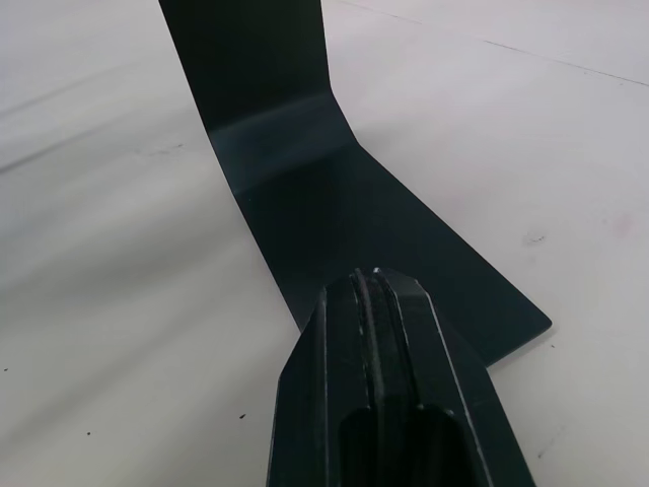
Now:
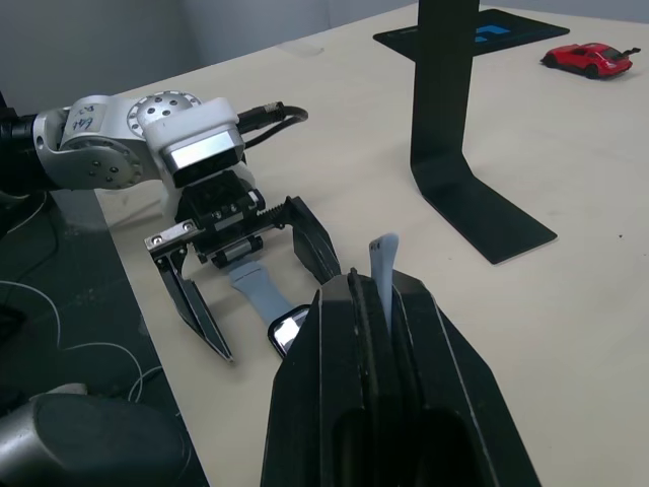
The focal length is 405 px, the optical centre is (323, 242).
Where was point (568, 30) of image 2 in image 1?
out of view
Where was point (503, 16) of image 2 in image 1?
out of view
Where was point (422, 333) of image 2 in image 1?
on the gripper
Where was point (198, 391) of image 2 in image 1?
out of view
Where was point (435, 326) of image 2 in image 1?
on the gripper
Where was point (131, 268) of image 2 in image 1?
out of view
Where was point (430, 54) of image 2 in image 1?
out of view
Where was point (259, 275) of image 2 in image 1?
out of view
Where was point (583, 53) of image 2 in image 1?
out of view
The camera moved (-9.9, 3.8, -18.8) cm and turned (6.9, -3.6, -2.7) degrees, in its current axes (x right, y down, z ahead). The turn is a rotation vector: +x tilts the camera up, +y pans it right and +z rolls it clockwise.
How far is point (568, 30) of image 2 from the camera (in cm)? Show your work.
In image 1: out of view, so can't triangulate
Depth ≈ 62.2 cm
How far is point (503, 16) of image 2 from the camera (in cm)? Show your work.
In image 1: out of view, so can't triangulate
Depth ≈ 72.2 cm
